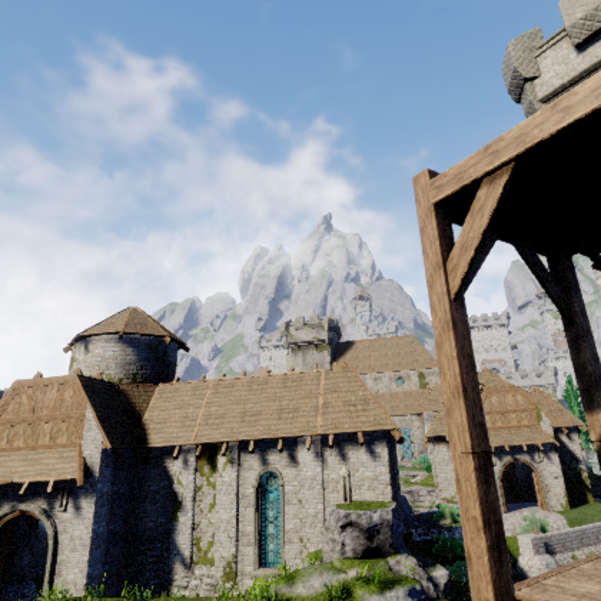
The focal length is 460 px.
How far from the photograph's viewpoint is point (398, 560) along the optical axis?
1701 cm

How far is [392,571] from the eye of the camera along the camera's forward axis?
54.1 ft

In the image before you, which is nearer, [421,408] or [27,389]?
[27,389]

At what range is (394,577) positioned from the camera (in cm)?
1600

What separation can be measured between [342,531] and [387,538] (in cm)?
181

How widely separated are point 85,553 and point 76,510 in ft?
5.39

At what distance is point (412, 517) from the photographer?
3292 cm

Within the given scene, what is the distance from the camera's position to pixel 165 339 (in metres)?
26.9

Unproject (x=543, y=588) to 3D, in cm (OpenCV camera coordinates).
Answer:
(606, 711, 1128)

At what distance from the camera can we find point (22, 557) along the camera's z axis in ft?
76.3

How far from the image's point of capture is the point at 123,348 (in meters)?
25.9

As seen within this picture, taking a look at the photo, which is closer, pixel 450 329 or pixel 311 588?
pixel 450 329

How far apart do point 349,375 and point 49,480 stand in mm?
13385

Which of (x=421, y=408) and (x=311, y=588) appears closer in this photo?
(x=311, y=588)

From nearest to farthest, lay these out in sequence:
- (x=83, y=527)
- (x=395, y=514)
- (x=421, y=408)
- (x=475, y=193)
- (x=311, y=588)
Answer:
(x=475, y=193) → (x=311, y=588) → (x=395, y=514) → (x=83, y=527) → (x=421, y=408)

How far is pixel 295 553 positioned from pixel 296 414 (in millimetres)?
5688

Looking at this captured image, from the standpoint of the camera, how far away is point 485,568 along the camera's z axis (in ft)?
13.5

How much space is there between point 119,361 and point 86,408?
4.59 meters

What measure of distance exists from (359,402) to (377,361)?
1706 inches

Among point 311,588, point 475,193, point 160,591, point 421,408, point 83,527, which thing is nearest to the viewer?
point 475,193

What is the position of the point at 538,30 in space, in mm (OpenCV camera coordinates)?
(8651, -9777, 15211)

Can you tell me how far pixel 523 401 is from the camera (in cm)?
3621

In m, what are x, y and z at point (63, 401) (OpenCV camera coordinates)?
(-10.33, 4.37, 21.77)
